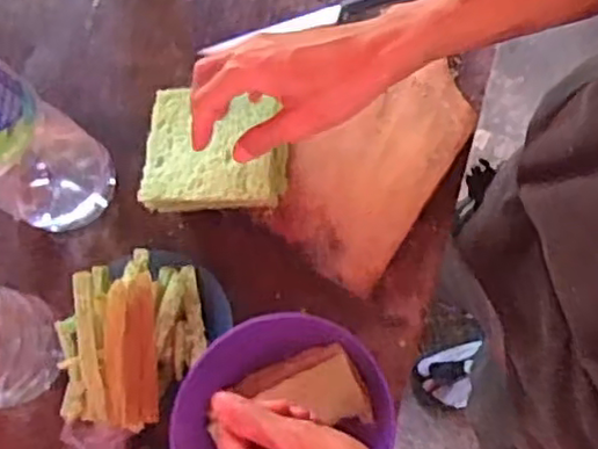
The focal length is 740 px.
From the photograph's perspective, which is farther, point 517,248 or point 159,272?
point 159,272

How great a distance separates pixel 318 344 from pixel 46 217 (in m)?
0.246

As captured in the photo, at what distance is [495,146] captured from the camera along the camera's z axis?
4.838 ft

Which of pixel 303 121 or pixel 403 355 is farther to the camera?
pixel 403 355

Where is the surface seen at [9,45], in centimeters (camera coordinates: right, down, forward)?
(-25.9, -16.4, 71.3)

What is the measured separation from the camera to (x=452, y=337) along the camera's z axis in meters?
1.370

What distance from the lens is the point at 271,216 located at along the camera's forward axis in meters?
0.633

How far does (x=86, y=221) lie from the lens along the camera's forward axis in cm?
65.8

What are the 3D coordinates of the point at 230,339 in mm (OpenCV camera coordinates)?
(-47, 81, 545)

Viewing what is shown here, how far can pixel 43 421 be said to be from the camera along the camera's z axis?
2.087 feet

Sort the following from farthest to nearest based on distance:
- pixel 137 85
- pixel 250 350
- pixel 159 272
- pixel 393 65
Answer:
pixel 137 85 → pixel 159 272 → pixel 250 350 → pixel 393 65

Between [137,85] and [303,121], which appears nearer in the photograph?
[303,121]

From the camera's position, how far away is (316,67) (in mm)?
478

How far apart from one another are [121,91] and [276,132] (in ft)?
0.769

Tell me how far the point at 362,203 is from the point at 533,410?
0.716 ft

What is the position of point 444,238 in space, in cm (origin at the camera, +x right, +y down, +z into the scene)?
(12.4, 1.2, 62.6)

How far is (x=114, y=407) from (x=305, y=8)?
0.376m

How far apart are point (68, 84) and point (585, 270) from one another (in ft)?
1.620

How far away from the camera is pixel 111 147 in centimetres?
68.0

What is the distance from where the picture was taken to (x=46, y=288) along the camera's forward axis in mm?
653

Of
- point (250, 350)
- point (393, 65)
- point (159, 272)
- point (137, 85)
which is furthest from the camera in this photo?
point (137, 85)

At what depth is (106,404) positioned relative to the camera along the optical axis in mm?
575

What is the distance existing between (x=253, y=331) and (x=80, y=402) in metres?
0.142
